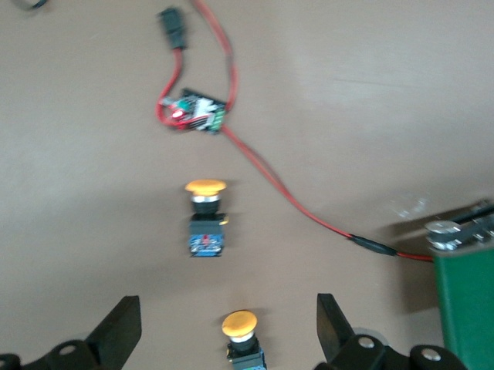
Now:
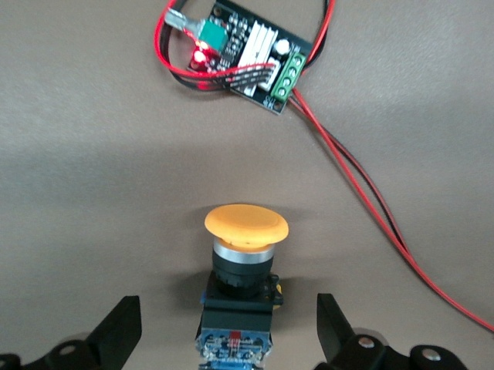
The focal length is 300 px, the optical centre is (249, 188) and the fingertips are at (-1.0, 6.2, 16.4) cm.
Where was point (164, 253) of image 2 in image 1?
[168, 208]
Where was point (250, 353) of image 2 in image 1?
[214, 246]
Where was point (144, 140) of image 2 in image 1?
[154, 154]
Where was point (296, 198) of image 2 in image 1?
[228, 174]
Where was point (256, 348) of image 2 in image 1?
[217, 243]
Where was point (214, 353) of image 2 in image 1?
[196, 247]
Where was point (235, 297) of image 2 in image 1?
[204, 218]
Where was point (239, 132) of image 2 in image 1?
[198, 146]
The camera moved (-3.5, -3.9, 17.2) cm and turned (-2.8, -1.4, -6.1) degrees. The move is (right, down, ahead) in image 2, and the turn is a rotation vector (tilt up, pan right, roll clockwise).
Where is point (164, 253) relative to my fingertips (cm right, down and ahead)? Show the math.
In image 1: (168, 208)
Lens distortion: small
Without the rotation = (168, 208) rotated by (2.8, 1.4, 6.1) degrees = (175, 185)
Parallax in y = 185 − 253 = -68 px
Pixels from centre = 185 − 188 = -3 px
Depth = (focal length × move down − pixels from centre × move ahead) ÷ parallax = (300 × (-3.9) − (-3) × 17.2) ÷ (-68) = (-1170 − (-51.6)) ÷ (-68) = -1118.4 ÷ (-68) = 16.4 cm
Right of the camera = (x − centre x) × depth ÷ focal length = (164 − 249) × 16.4 ÷ 300 = -4.6 cm
Down from the camera = (y − centre y) × depth ÷ focal length = (253 − 188) × 16.4 ÷ 300 = 3.6 cm
From the fingertips = (right, down, depth) − fingertips = (-4.6, 3.6, 16.4) − (-1.0, 6.2, 16.4) = (-3.6, -2.6, 0.0) cm
Between the fingers? no
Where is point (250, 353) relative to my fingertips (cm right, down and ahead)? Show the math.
In image 1: (214, 246)
Lens distortion: small
Without the rotation = (214, 246) rotated by (2.8, 1.4, 6.1) degrees = (217, 227)
Parallax in y = 227 − 353 = -126 px
Pixels from centre = 227 − 188 = 39 px
Depth = (focal length × move down − pixels from centre × move ahead) ÷ parallax = (300 × (-3.9) − 39 × 17.2) ÷ (-126) = (-1170 − 670.8) ÷ (-126) = -1840.8 ÷ (-126) = 14.6 cm
Right of the camera = (x − centre x) × depth ÷ focal length = (250 − 249) × 14.6 ÷ 300 = 0.0 cm
Down from the camera = (y − centre y) × depth ÷ focal length = (353 − 188) × 14.6 ÷ 300 = 8.0 cm
From the fingertips = (right, down, depth) − fingertips = (0.0, 8.0, 14.6) − (-1.0, 6.2, 16.4) = (1.0, 1.8, -1.8) cm
Between the fingers? maybe
